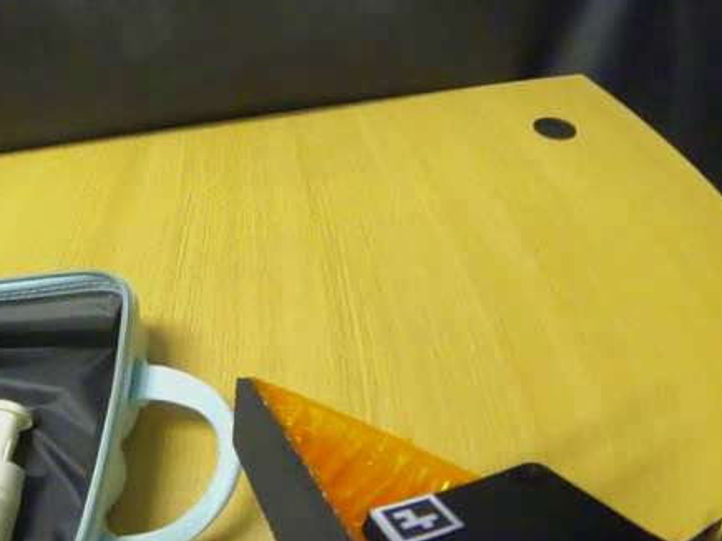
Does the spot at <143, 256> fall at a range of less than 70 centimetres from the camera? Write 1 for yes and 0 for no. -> 1
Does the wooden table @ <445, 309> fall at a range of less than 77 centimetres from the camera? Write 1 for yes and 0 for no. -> 1
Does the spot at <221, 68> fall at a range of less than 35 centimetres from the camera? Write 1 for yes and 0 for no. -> 0
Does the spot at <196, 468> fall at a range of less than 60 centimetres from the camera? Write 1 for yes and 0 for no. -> 1
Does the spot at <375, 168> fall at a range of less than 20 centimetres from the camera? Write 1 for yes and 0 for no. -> 0
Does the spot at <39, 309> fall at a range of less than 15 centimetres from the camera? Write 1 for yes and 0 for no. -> 0
